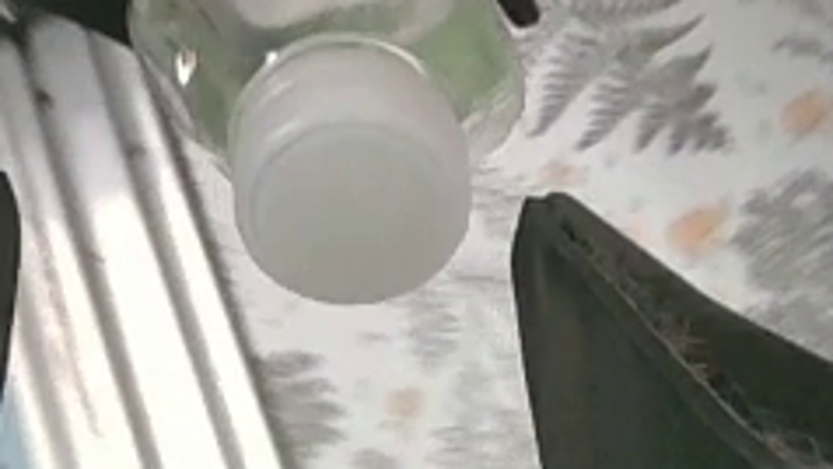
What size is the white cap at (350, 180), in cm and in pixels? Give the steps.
Real size ≈ 3.6 cm
Endpoints: (350, 43), (350, 302)
Size in the image = 302 − 43 = 259 px
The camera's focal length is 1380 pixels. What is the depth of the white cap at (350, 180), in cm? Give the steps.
Depth = focal length × real size ÷ size in the image = 1380 × 3.6 ÷ 259 = 19.2 cm
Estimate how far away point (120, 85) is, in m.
0.57
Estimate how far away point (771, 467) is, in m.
0.07
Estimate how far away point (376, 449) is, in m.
0.49
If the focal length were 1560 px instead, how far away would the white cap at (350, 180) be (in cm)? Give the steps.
Depth = focal length × real size ÷ size in the image = 1560 × 3.6 ÷ 259 = 21.7 cm
